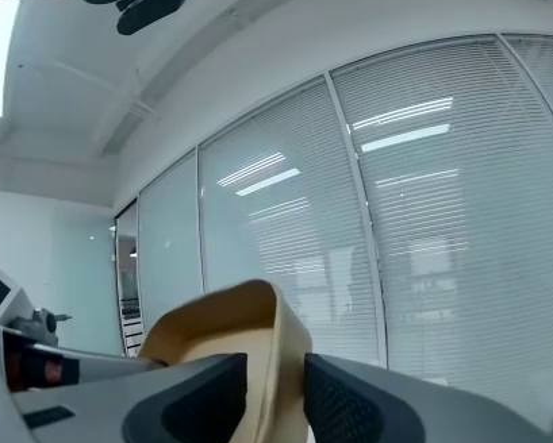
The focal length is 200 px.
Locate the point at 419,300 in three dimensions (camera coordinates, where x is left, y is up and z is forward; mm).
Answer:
(-582, -299, 676)

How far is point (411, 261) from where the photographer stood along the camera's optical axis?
0.726 meters

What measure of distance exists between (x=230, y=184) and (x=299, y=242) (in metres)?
0.627

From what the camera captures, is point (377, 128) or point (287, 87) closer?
point (377, 128)

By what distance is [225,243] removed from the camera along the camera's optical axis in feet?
4.162

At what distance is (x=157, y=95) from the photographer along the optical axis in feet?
7.292

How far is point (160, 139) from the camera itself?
1994mm

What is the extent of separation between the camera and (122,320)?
216.9cm

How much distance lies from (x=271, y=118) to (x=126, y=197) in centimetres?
211.8

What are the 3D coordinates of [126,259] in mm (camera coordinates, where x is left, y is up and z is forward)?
(2048, -451, 2401)

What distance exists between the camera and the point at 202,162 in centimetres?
153.8

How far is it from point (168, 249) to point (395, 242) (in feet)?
5.337

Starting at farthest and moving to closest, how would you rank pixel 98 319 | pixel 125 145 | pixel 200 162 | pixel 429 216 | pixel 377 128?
pixel 125 145 → pixel 98 319 → pixel 200 162 → pixel 377 128 → pixel 429 216

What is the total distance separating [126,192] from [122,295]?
1.357m

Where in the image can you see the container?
(233,322)

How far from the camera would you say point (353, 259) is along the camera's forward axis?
2.823ft

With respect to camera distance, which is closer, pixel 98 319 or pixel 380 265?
pixel 380 265

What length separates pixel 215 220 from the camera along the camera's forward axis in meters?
1.346
